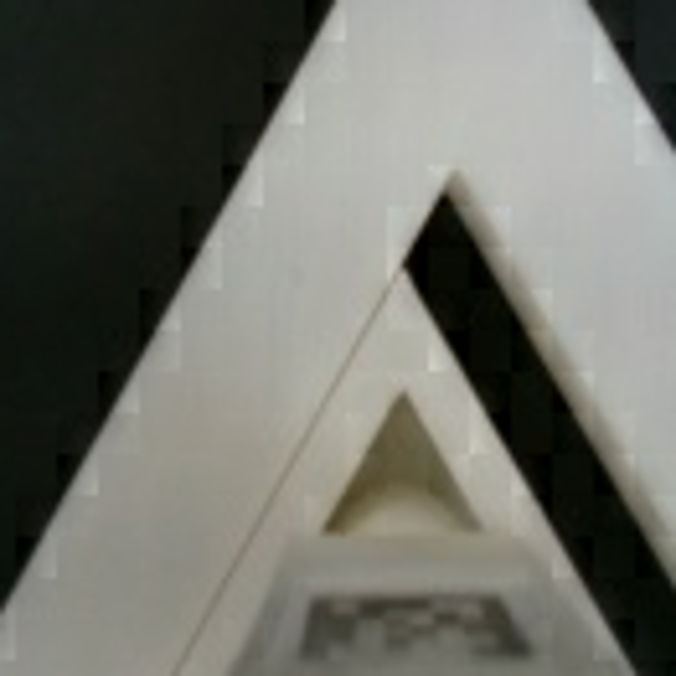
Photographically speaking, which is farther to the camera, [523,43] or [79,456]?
[79,456]

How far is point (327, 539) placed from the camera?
0.351 ft

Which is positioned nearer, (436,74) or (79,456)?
(436,74)

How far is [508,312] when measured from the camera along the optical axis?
0.350ft

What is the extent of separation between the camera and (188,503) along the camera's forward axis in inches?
4.29

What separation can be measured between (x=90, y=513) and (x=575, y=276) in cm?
6.7

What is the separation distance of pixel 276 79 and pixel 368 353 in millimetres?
40

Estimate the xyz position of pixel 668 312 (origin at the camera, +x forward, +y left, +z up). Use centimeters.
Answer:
(10.5, -4.3, 0.2)

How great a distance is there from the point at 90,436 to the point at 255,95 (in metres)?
0.043

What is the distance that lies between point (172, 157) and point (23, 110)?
0.085ft

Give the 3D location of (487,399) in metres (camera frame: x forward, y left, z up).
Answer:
(0.108, -0.020, -0.005)

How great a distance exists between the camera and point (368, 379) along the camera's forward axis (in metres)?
0.107

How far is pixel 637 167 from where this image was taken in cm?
10.5

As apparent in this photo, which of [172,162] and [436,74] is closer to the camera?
[436,74]

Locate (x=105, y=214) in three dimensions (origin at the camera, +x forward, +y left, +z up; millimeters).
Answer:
(138, 39, 12)

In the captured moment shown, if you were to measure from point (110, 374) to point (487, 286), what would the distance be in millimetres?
66

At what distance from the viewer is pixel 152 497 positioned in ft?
0.358

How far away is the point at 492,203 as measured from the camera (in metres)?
0.106

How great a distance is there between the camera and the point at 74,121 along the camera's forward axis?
13.8cm

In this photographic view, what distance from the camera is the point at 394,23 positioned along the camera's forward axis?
106 millimetres

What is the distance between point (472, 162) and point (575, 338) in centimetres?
1.9
